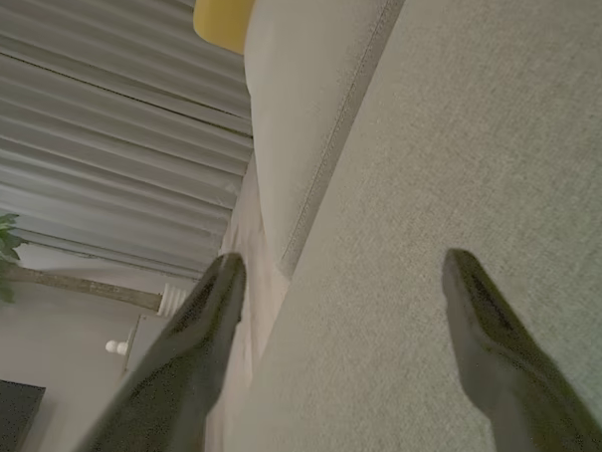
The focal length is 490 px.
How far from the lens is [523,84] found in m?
0.19

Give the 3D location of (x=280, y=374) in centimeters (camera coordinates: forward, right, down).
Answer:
(38.5, -1.6, 11.6)

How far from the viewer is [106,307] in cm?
380.0

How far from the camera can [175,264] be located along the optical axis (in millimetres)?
4348

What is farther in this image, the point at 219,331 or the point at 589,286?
the point at 589,286

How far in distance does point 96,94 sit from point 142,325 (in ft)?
5.69

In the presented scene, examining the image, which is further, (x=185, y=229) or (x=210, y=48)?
(x=185, y=229)

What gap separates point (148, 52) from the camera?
3.60 meters

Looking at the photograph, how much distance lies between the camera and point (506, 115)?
7.69 inches

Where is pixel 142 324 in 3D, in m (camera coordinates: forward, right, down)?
(3.237, -1.014, 0.633)

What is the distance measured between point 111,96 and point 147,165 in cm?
57.4

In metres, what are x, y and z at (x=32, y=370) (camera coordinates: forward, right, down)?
(3.070, -1.625, 0.880)

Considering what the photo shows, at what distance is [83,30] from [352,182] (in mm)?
3746

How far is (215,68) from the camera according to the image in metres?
3.68

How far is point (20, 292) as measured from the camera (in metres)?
3.63

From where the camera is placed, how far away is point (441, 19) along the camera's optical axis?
0.940ft

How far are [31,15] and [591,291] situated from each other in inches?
160.36

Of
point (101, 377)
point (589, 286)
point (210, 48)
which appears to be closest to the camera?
point (589, 286)

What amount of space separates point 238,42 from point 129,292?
192.6 cm

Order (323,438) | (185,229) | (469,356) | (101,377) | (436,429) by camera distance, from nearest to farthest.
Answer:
(469,356), (436,429), (323,438), (101,377), (185,229)

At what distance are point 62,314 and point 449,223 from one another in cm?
383.9

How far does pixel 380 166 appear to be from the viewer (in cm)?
30.6

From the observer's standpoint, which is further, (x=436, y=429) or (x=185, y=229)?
(x=185, y=229)
